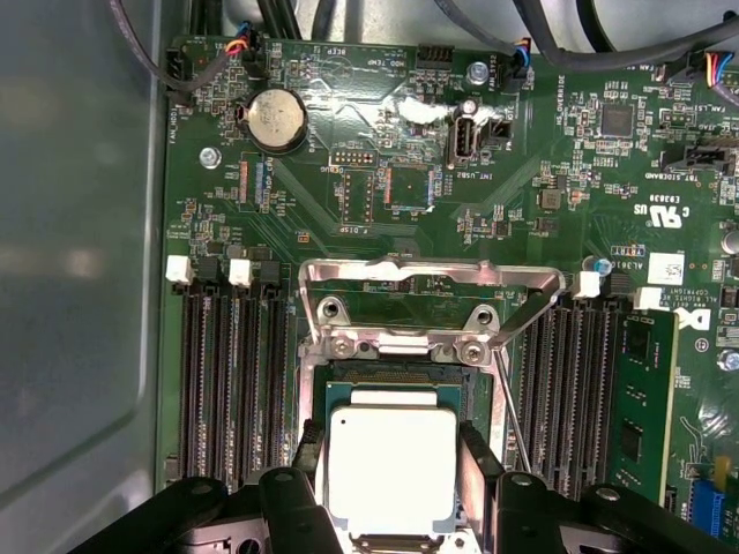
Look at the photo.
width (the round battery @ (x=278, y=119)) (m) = 0.022
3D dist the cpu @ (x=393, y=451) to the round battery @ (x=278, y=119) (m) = 0.120
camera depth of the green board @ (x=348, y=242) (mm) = 168
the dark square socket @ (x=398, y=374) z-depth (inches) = 6.3
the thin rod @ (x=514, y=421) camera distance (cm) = 16.8
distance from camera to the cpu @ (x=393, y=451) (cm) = 14.8
